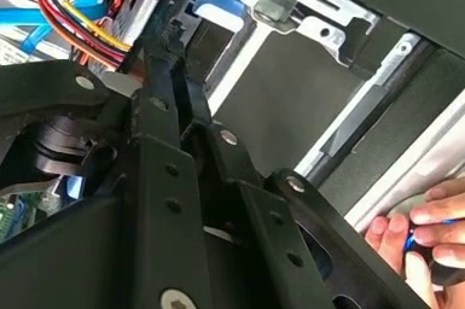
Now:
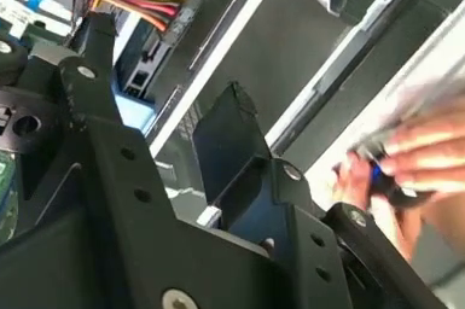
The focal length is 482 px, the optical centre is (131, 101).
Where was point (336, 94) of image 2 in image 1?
[348, 158]
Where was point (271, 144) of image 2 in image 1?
hidden
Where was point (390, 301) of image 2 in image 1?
on the gripper
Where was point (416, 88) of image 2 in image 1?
[452, 150]
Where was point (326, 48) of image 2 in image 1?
[336, 105]
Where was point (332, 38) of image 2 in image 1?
[344, 93]
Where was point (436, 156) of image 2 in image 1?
out of view
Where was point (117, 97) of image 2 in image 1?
hidden
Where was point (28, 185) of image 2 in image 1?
on the gripper
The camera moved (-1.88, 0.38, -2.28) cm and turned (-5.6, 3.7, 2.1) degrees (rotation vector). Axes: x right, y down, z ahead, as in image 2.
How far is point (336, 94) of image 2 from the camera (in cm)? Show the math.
Match in image 1: (348, 158)
Lens distortion: small
Corrected for the turn = (348, 158) rotated by (5.6, -3.7, -2.1) degrees = (311, 103)
Shift in x = 311 - 336 = -25 px
Pixels from centre = 311 - 131 = 180 px
Depth = (focal length * move right - pixels from centre * move ahead) / shift = (482 * (-1.88) - 180 * (-2.28)) / (-25) = (-906.16 - (-410.4)) / (-25) = -495.76 / (-25) = 19.8 cm
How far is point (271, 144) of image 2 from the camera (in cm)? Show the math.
Match in image 1: hidden, so can't triangulate
Depth by eye: about 21.9 cm
